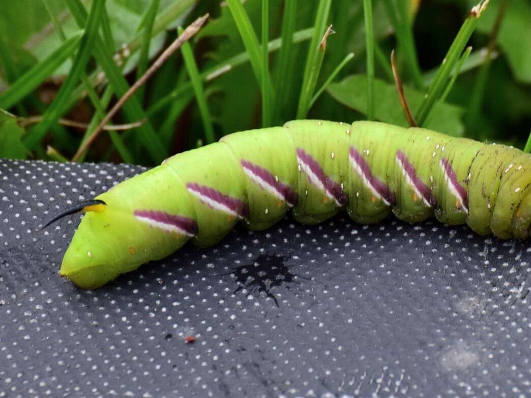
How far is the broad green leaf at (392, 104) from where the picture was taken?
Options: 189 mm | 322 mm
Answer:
189 mm
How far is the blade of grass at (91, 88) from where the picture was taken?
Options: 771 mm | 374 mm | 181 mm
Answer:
181 mm
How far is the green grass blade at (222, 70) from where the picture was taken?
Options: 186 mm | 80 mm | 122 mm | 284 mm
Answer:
186 mm
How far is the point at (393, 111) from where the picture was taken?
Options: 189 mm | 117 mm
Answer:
189 mm
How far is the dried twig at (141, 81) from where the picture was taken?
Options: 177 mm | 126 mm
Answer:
177 mm
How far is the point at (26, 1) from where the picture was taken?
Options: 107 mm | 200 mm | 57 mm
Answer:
200 mm
